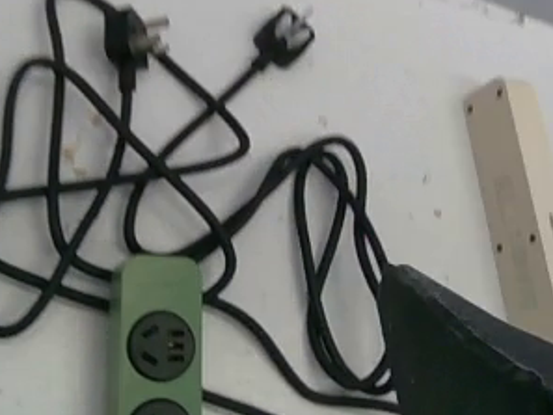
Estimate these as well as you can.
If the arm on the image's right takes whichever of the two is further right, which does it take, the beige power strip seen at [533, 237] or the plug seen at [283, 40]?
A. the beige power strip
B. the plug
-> A.
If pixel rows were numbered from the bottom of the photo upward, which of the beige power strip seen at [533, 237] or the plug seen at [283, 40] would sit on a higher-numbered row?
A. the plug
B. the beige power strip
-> A.
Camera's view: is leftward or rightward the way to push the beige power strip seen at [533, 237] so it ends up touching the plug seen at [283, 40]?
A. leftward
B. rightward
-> A.
